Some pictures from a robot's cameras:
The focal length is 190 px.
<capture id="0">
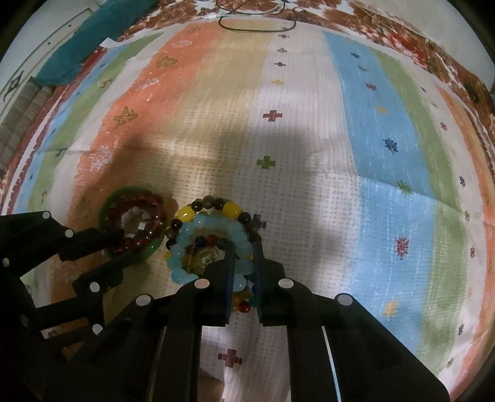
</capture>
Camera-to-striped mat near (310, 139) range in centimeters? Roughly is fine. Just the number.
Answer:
17
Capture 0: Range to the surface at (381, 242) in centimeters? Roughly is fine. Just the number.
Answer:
13
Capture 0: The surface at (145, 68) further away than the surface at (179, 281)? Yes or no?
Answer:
Yes
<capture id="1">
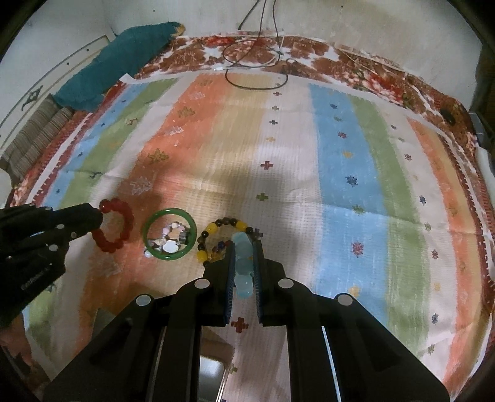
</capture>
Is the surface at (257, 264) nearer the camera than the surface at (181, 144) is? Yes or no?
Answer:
Yes
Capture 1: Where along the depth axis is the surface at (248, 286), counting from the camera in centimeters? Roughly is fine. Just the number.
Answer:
13
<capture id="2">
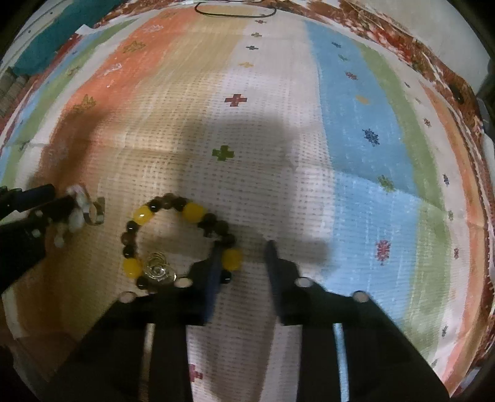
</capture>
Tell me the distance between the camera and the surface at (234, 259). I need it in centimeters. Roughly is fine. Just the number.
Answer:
11
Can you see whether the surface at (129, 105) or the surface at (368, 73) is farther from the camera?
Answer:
surface at (368, 73)
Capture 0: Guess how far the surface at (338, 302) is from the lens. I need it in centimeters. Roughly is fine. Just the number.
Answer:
6
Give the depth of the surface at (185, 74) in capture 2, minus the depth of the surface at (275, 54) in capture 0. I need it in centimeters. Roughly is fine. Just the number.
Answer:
-6
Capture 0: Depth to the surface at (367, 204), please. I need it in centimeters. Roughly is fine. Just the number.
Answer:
14
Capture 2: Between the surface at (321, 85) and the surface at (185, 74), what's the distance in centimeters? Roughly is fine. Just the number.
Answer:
15
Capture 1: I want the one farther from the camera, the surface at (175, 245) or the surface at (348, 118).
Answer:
surface at (348, 118)
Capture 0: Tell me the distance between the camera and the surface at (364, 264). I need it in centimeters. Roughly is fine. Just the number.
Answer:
13
